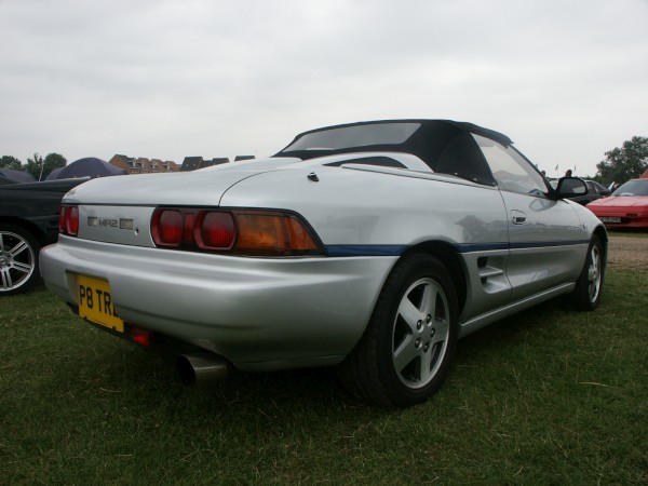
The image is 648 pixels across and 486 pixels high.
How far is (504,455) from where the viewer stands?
1.66 metres

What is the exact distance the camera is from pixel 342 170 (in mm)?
1905

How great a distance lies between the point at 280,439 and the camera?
177 cm

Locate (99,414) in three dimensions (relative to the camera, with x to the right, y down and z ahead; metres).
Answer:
(-0.87, 0.67, 1.95)

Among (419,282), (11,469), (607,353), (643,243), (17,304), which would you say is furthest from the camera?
(643,243)

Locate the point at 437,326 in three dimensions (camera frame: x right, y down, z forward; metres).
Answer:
(0.49, 0.36, 2.13)

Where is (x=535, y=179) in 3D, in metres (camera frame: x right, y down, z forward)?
(1.38, -0.41, 3.28)

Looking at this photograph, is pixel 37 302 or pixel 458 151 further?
pixel 37 302

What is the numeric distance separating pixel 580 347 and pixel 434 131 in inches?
56.3

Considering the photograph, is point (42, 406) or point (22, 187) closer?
point (42, 406)

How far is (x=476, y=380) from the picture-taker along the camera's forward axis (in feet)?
7.47

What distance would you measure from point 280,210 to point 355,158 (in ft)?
2.50

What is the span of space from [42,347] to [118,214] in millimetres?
1370

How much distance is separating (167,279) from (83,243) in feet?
2.21

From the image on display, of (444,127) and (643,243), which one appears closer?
(444,127)

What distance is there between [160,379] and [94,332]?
3.22 ft

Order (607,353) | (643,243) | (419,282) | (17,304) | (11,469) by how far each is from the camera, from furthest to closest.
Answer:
(643,243)
(17,304)
(607,353)
(419,282)
(11,469)

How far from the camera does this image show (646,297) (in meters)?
3.94

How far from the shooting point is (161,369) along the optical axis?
2410mm

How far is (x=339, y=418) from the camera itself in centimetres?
191

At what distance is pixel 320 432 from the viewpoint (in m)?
1.82

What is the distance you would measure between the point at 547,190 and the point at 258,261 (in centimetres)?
242

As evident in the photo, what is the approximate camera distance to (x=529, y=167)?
131 inches
